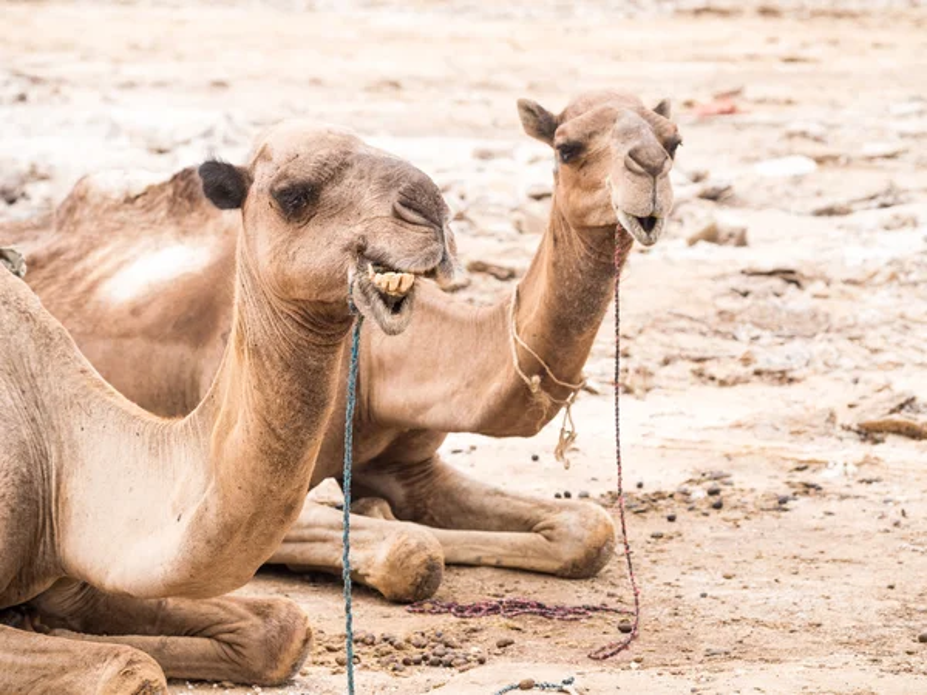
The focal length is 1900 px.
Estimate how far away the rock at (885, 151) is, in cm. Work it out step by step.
Edge pixels: (859, 152), (906, 149)
Physical span ~ 39.3 cm
Span in the image = sqrt((906 - 859)**2 + (152 - 149)**2) = 47 px
Depth = focal length * physical span / span in the image = 1900 * 39.3 / 47 = 1588.7 cm
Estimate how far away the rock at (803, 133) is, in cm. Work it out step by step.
Edge pixels: (786, 128), (827, 134)
Physical span ~ 36.2 cm
Span in the image = sqrt((827 - 786)**2 + (134 - 128)**2) = 41 px
Depth = focal length * physical span / span in the image = 1900 * 36.2 / 41 = 1677.6 cm
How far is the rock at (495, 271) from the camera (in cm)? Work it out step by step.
Edge pixels: (466, 265), (516, 276)
Physical span ~ 32.0 cm
Span in the image = sqrt((516 - 466)**2 + (276 - 265)**2) = 51 px
Depth = focal length * physical span / span in the image = 1900 * 32.0 / 51 = 1192.2 cm
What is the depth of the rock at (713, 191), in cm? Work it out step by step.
Edge pixels: (696, 193), (734, 193)
Physical span ~ 28.2 cm
Span in the image = 734 - 696 = 38 px
Depth = focal length * physical span / span in the image = 1900 * 28.2 / 38 = 1410.0 cm
